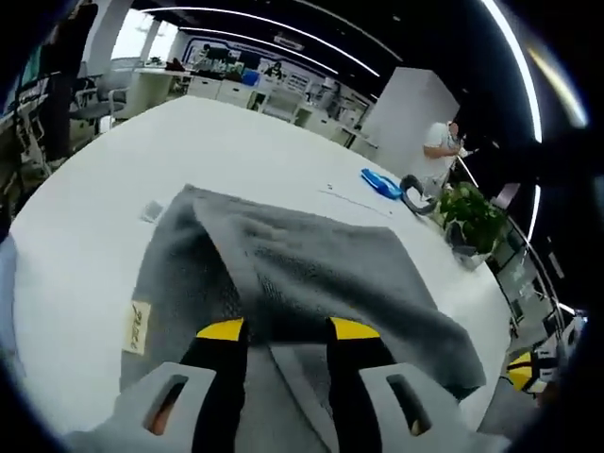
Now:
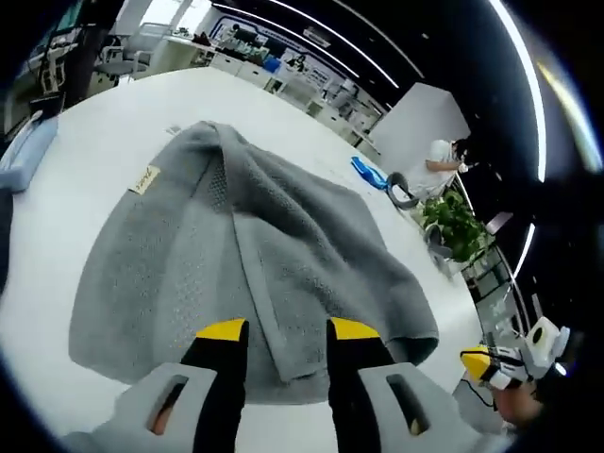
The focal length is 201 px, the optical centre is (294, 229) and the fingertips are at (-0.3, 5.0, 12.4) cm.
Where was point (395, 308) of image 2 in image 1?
[444, 364]
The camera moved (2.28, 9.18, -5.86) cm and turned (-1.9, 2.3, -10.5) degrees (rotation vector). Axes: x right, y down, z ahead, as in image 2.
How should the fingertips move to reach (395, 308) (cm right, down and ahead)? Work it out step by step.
Same point in image 1: (444, 364)
Lens distortion: too large to triangulate
Depth by eye ~ 21.6 cm
Right of the camera ~ 12.9 cm
Down from the camera ~ 9.9 cm
Offset = (right, down, depth) - fingertips = (12.9, 9.9, 21.6) - (-0.3, 5.0, 12.4) = (13.2, 4.9, 9.2) cm
If I closed now, would that point be between the fingertips? no
